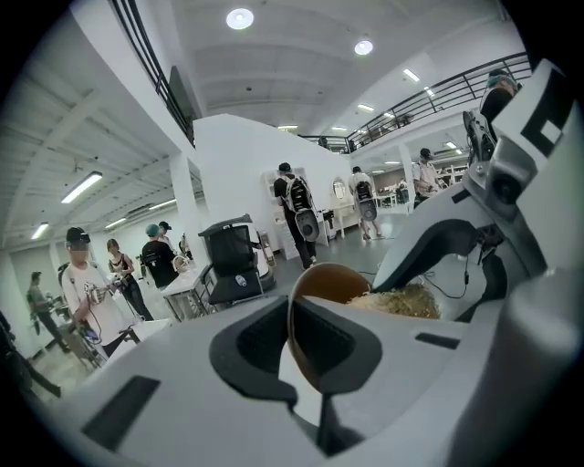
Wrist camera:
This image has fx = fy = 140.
Operator: which one is more distant point x=361, y=120 or the brown bowl at pixel x=338, y=281
Robot: Point x=361, y=120
Operator: What's the range from the camera to point x=302, y=160? Measure in feet.
Robot: About 11 feet
Operator: Let me know the depth of point x=339, y=227. Measure in feet.
Robot: About 11 feet
Operator: Which one is closer up, point x=201, y=169 or point x=172, y=286?
Robot: Point x=172, y=286
Operator: Measure point x=302, y=160 to the brown bowl at pixel x=338, y=281, straight line. Measure in feet.
Robot: About 12 feet
